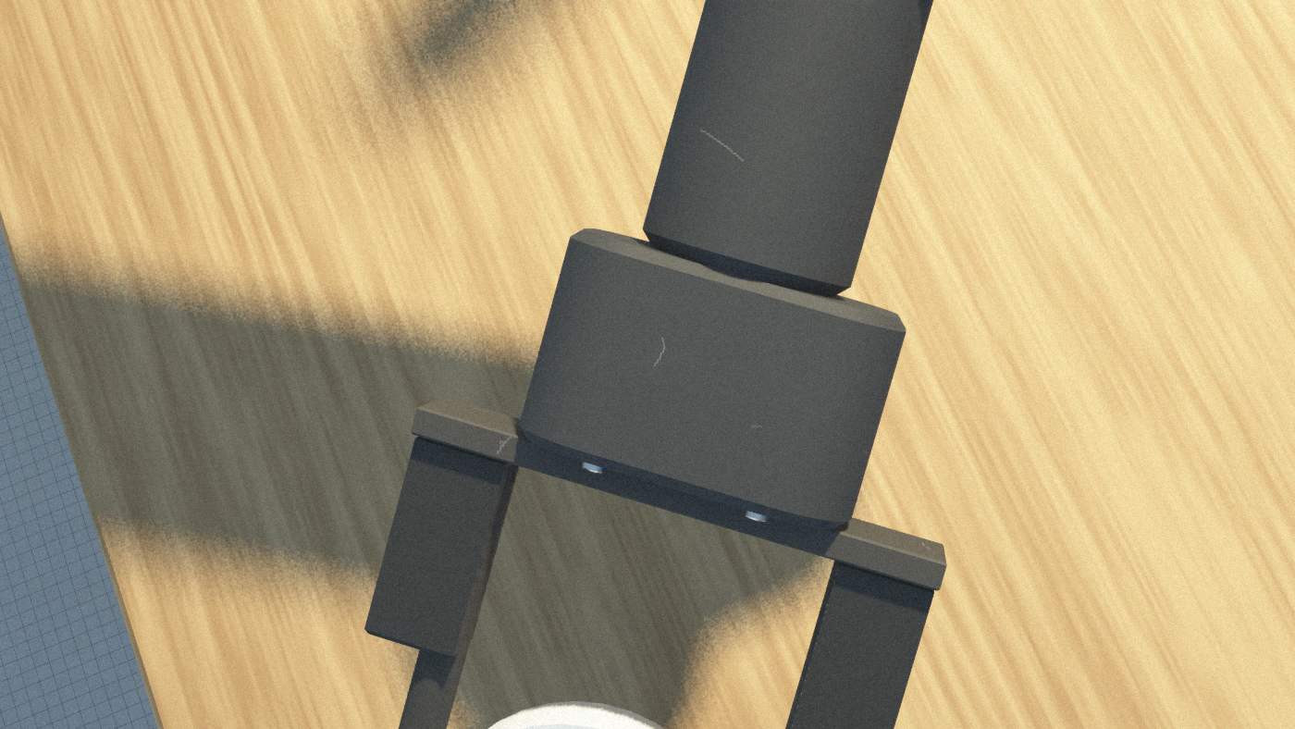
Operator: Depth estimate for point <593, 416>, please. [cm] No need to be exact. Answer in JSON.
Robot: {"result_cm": 37}
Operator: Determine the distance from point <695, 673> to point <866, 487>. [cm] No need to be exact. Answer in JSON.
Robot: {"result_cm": 7}
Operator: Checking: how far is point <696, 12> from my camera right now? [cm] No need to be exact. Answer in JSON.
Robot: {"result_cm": 56}
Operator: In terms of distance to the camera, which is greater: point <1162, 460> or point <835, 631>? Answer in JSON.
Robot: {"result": "point <1162, 460>"}
